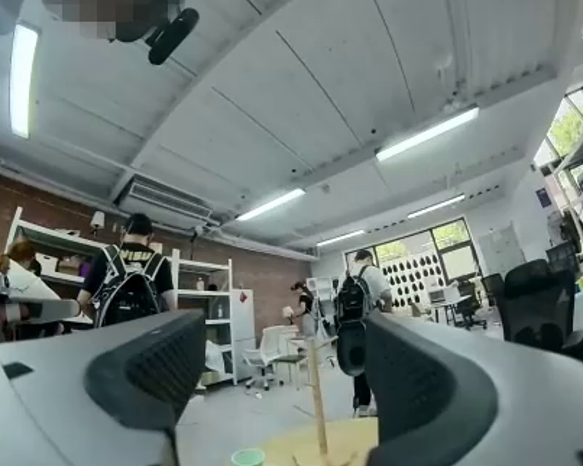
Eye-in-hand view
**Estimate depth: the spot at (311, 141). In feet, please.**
8.2

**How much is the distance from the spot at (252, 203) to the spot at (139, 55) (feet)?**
9.4

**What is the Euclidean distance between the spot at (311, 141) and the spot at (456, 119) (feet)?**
5.3

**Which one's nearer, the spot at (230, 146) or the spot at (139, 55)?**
spot at (139, 55)

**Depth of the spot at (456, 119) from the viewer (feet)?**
5.8

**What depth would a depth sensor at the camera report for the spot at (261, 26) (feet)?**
3.5

